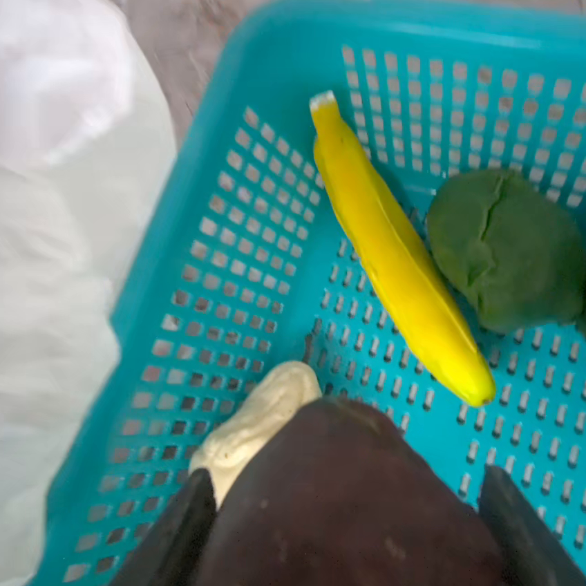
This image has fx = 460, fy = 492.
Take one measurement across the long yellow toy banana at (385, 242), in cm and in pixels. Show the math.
True size ≈ 16.0 cm
Edge pixels: (310, 104), (475, 406)
Size in the image = √((475 - 310)² + (406 - 104)²) = 344 px
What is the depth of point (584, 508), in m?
0.219
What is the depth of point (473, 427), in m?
0.238
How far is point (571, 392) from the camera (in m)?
0.232
